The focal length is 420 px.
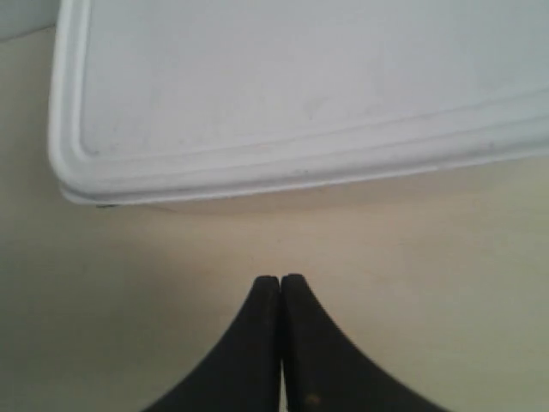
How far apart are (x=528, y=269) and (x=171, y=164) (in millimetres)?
135

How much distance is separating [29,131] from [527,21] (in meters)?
0.287

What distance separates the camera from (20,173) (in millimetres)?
278

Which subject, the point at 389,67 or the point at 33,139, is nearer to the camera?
the point at 389,67

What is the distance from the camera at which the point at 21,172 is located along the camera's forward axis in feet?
0.912

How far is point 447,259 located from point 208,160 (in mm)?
102

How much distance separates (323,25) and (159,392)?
0.179m

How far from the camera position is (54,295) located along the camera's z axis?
24.3 cm

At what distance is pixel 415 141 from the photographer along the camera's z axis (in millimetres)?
117

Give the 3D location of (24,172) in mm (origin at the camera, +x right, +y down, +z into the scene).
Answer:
(-161, -11, 277)

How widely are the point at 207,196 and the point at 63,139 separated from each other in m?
0.069

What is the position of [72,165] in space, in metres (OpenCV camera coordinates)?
(-0.077, -0.010, 0.164)

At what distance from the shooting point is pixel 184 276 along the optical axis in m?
0.213

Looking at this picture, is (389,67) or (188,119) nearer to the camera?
(389,67)

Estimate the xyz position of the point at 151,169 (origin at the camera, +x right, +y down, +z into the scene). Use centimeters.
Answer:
(-4.3, -0.7, 15.1)

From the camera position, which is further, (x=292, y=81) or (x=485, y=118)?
(x=292, y=81)

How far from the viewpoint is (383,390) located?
0.065m

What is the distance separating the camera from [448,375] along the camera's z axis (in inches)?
6.30

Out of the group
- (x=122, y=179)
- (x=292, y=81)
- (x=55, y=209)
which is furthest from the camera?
(x=55, y=209)

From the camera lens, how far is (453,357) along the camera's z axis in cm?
16.1

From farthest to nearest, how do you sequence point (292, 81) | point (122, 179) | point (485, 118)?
point (122, 179) → point (292, 81) → point (485, 118)

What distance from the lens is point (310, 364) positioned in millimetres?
74

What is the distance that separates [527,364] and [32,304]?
250mm
